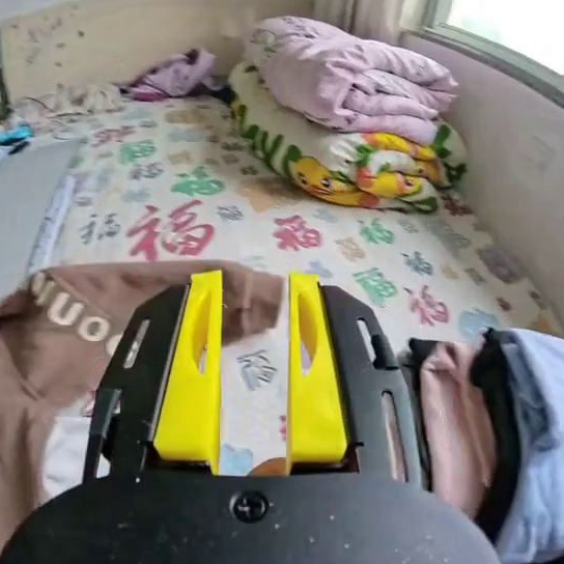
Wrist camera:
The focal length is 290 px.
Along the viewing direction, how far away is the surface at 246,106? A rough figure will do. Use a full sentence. The range from the camera to the surface at 246,106 is 1.24 m.
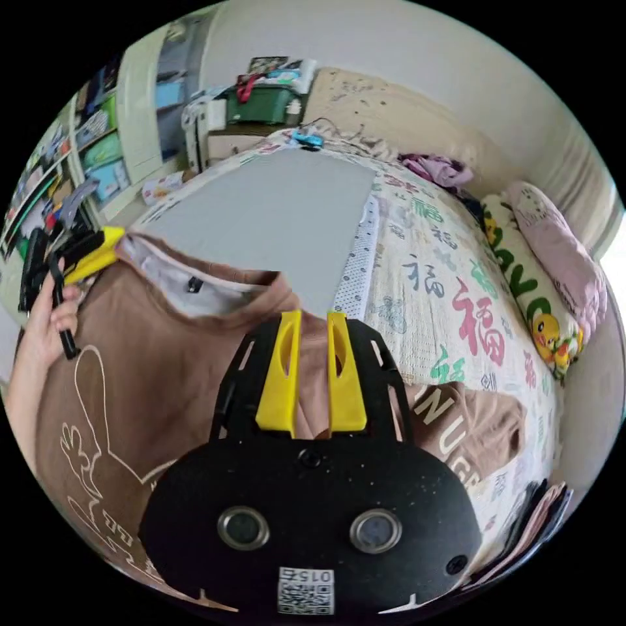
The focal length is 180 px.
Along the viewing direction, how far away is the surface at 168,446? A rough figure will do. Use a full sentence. The range from the camera to the surface at 168,446 is 0.16 m.
